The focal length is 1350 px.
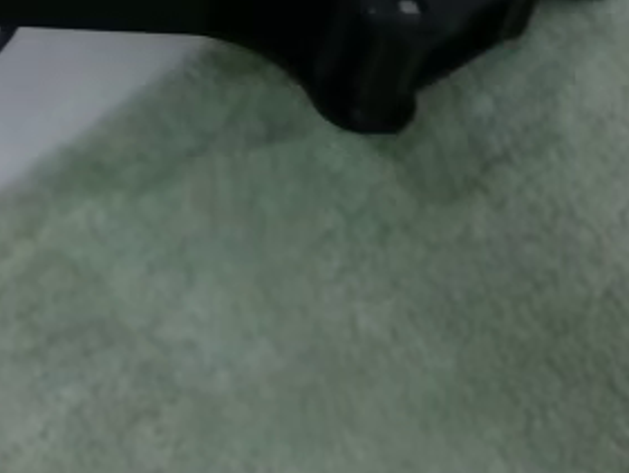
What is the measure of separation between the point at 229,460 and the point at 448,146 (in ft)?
0.243

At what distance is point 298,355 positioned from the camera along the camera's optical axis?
0.243 m

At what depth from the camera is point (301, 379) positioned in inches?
9.48

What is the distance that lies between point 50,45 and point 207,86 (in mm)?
42

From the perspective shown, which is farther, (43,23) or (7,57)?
(7,57)

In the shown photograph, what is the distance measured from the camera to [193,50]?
0.932 feet

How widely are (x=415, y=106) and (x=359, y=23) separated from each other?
3.1cm

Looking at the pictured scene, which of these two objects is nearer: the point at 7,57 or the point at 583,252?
the point at 583,252

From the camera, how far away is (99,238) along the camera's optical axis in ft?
0.859

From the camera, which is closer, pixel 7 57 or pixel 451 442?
pixel 451 442

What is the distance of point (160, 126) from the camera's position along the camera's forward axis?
273 mm

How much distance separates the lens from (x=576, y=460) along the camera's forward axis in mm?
226

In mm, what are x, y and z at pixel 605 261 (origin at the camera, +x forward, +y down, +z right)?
(244, 4, 53)

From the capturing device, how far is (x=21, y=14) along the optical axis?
0.725 feet

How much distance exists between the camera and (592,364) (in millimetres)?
234

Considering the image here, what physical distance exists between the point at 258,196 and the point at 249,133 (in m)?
0.015

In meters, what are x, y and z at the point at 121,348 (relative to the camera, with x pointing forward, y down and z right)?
(0.249, 0.020, -0.035)

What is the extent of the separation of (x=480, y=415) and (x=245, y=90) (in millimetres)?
85

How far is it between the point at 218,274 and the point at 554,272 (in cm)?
6.2

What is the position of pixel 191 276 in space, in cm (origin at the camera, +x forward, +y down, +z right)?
(25.5, 0.8, -2.3)

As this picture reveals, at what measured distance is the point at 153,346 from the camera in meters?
0.248
